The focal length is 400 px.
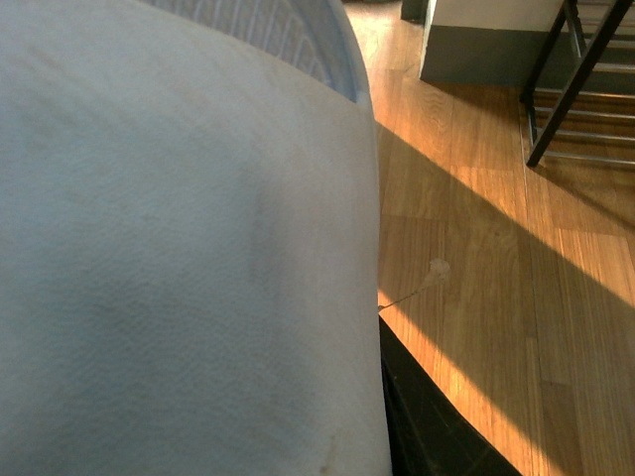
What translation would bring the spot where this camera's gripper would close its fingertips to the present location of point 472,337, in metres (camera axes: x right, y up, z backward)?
(0.210, -0.111, -0.452)

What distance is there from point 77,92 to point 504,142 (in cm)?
81.1

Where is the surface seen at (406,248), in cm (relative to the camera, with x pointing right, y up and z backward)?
(14.3, -0.8, -63.4)

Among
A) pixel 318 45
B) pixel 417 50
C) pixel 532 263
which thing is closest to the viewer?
pixel 318 45

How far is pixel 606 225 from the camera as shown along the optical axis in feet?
2.11

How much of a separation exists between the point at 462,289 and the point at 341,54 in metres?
0.56

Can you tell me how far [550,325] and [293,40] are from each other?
0.60 meters

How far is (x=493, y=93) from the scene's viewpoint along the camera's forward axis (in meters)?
0.83

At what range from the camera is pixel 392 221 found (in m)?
0.66

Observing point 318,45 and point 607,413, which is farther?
point 607,413

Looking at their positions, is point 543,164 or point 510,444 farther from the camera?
point 543,164

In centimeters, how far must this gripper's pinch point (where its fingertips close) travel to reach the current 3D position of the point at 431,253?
55.3

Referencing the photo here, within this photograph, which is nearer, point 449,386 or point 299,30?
point 299,30

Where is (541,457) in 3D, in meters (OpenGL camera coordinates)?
(0.271, -0.260, -0.474)

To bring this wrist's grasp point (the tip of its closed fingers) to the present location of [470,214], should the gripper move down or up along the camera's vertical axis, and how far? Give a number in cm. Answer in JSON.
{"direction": "up", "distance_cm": 6.9}

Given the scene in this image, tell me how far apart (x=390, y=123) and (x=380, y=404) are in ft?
2.58

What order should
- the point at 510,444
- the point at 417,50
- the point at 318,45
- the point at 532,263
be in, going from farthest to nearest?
the point at 417,50 → the point at 532,263 → the point at 510,444 → the point at 318,45

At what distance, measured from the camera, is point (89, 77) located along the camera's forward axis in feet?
0.21

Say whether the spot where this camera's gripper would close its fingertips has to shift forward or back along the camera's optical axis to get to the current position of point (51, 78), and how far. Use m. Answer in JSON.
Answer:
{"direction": "back", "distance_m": 0.040}

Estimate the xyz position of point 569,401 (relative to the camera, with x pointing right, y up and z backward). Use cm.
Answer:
(32.7, -20.5, -50.9)

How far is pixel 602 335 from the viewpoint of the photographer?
1.809ft

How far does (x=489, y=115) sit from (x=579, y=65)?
22.3cm

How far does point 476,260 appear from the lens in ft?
2.03

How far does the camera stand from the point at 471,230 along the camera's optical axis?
0.65m

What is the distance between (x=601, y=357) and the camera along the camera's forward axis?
53.5 centimetres

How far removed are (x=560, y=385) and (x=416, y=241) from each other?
0.911ft

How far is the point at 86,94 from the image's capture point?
6.3cm
